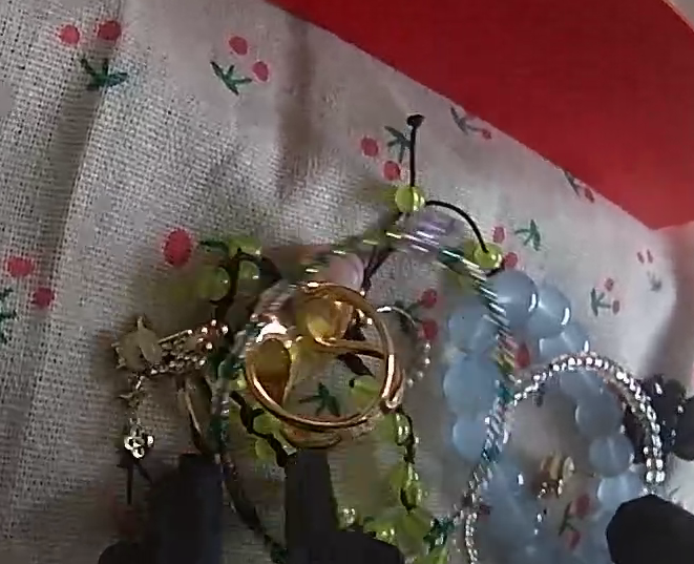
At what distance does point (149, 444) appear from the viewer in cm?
11.2

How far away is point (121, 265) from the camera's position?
0.11 metres

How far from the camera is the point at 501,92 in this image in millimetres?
159

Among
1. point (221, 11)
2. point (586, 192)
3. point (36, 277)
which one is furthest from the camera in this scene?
point (586, 192)

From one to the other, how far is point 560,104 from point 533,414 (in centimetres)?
6.7

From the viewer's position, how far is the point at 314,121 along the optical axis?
0.459 ft

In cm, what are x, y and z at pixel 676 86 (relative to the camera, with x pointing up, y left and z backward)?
(3.9, -6.8, -14.4)

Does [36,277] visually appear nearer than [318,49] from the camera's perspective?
Yes

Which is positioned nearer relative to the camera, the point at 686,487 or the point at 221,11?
the point at 221,11

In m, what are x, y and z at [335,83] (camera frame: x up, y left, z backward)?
(0.038, 0.002, -0.145)

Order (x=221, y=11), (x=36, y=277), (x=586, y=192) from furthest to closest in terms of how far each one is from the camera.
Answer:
(x=586, y=192) > (x=221, y=11) > (x=36, y=277)

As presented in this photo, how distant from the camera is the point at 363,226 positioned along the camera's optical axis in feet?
0.47

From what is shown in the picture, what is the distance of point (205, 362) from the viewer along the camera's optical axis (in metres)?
0.12

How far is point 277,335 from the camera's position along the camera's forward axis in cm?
12.2

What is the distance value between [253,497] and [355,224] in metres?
0.05

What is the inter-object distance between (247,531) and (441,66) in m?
0.10

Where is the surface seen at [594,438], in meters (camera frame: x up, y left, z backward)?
(-0.038, -0.061, -0.179)

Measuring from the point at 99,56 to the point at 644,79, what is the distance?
10.4cm

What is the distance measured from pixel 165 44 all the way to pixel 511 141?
0.282 ft

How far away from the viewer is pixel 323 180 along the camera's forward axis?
139mm

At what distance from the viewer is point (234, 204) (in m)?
0.13

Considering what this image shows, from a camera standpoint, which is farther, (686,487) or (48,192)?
(686,487)

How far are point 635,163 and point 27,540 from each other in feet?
0.50
